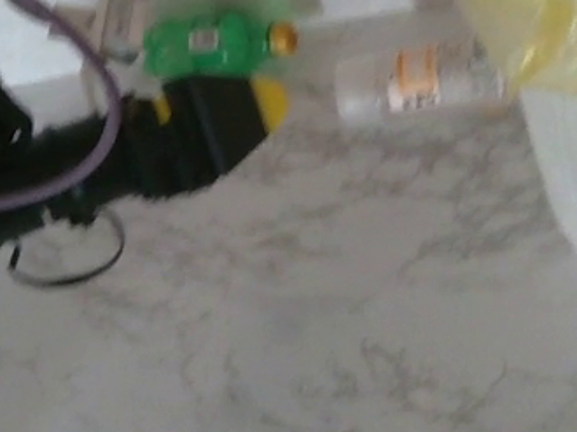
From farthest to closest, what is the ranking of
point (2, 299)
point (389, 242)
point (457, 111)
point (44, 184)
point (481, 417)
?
point (2, 299)
point (457, 111)
point (389, 242)
point (481, 417)
point (44, 184)

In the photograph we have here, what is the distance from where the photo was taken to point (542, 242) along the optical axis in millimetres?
470

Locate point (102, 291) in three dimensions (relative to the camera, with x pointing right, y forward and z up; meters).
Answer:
(-0.159, 0.587, -0.063)

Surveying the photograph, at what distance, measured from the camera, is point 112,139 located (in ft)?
1.229

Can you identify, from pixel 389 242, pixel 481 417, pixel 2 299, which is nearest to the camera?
pixel 481 417

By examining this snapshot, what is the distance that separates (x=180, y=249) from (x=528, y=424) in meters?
0.300

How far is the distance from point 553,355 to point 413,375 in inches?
3.39

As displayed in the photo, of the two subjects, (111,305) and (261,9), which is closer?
(111,305)

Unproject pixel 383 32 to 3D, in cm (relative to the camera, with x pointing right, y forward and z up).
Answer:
(8.8, 63.4, 17.1)

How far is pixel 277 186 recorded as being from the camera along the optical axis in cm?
58.0

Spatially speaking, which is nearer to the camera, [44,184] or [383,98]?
[44,184]

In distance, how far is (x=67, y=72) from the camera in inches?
30.68

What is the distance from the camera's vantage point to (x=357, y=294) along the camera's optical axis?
19.63 inches

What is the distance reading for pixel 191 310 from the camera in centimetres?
54.2

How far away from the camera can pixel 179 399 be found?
19.85 inches

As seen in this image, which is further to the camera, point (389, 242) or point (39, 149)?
point (389, 242)

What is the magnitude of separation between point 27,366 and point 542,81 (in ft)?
1.543

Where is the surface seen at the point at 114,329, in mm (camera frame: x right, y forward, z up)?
(-141, 559, -91)

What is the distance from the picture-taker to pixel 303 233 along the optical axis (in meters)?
0.543

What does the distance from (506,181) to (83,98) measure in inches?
18.37

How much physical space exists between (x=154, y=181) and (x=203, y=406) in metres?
0.188

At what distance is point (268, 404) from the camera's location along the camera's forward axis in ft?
1.566

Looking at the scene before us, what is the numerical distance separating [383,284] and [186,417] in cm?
16.9
